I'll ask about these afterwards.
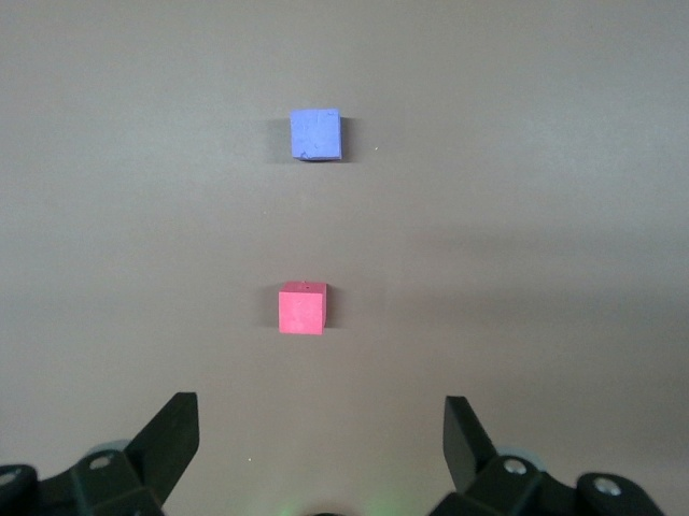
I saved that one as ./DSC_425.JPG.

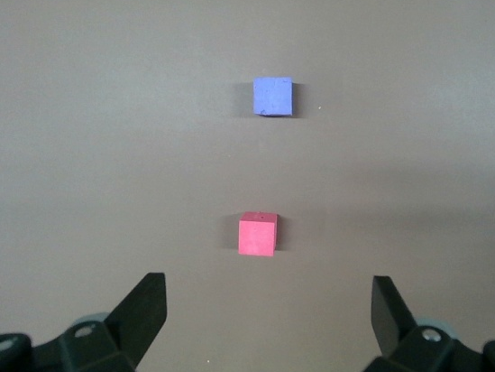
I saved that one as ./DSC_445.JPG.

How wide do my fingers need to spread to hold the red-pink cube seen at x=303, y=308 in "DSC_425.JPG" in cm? 6.6cm
